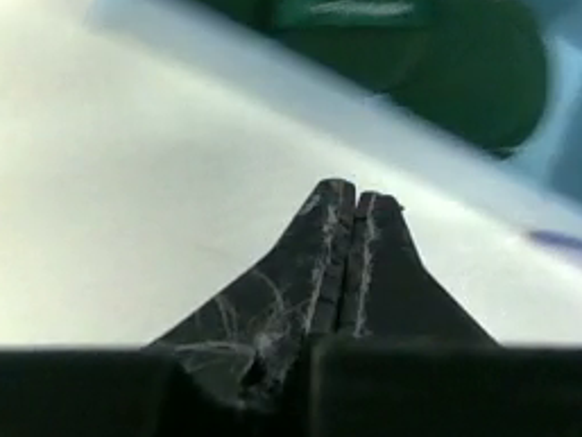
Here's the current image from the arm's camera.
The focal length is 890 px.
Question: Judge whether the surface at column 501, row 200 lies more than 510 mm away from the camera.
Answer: No

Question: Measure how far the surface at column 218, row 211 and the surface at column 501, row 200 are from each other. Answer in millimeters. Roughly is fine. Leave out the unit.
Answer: 88

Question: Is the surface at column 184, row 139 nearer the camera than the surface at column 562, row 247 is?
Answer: Yes

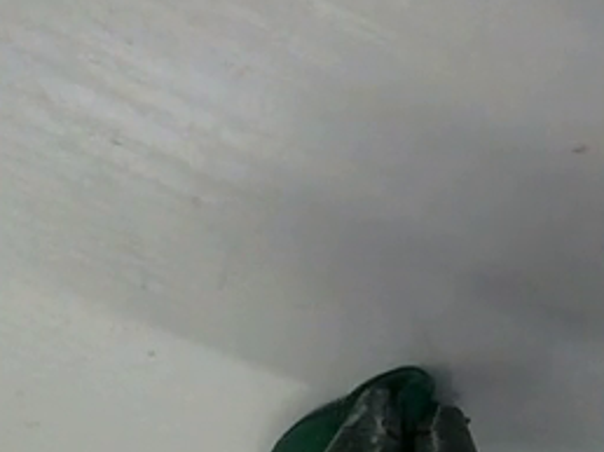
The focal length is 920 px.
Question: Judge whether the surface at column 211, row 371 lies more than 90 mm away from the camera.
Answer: Yes

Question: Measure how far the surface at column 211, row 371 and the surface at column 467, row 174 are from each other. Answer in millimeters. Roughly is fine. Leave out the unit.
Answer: 57

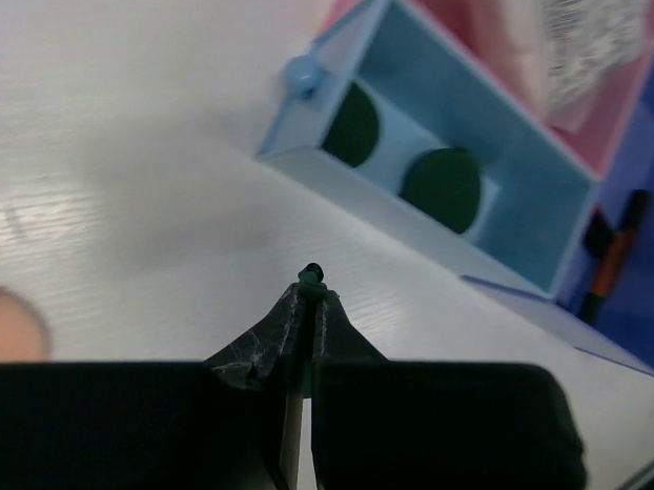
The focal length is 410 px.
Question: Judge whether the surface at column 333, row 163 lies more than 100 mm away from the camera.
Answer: Yes

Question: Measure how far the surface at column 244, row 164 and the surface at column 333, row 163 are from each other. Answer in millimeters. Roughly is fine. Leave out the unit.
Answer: 72

